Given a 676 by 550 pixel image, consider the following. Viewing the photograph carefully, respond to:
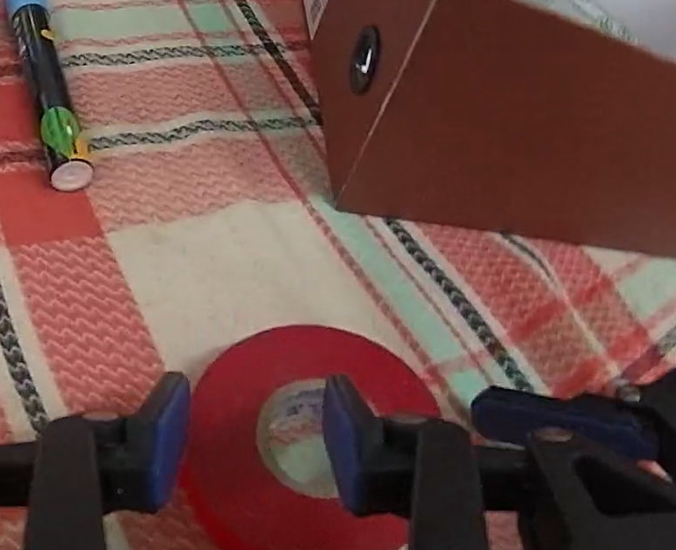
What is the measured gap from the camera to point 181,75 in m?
0.256

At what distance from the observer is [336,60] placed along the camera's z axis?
255 millimetres

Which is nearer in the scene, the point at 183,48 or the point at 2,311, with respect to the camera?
the point at 2,311

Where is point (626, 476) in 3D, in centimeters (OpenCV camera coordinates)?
(4.0, 2.8, 8.2)

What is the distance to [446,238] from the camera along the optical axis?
25.1 cm

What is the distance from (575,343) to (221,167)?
0.481 feet

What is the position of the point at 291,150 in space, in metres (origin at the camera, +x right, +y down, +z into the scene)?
(-0.018, -0.048, 0.253)

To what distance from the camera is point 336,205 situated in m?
0.240

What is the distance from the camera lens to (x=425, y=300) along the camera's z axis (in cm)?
22.8

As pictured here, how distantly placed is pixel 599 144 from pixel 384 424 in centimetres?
16.1

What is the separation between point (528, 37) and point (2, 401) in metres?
0.180

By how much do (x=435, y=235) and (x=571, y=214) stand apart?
0.060 metres

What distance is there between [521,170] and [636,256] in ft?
0.323

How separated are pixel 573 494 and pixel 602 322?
0.631 ft

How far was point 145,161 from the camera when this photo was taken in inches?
8.68

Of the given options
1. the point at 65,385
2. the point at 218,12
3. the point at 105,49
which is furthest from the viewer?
the point at 218,12

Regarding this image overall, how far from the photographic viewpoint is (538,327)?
9.23 inches

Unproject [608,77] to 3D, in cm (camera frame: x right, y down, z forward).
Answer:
(9.0, -6.2, 19.5)

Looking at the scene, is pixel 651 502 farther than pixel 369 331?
No

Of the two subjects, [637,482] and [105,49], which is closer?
[637,482]

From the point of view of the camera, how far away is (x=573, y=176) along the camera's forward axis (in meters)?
0.237

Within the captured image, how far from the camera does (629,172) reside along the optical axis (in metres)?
0.238

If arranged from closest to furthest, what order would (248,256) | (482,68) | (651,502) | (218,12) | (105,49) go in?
(651,502), (482,68), (248,256), (105,49), (218,12)
